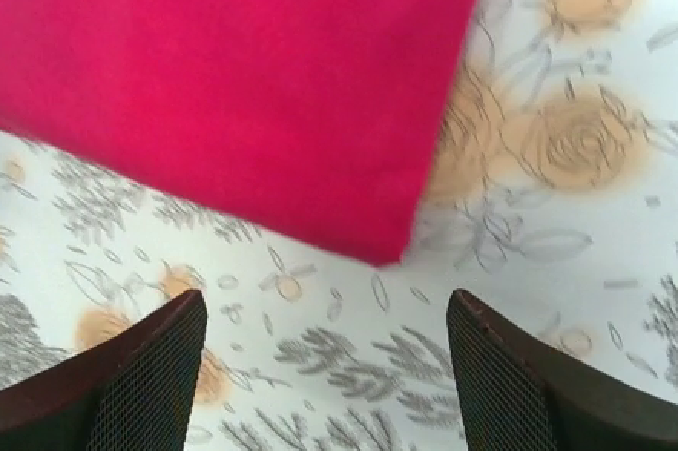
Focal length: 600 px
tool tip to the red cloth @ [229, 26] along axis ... 0.086 m
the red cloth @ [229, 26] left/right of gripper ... Left
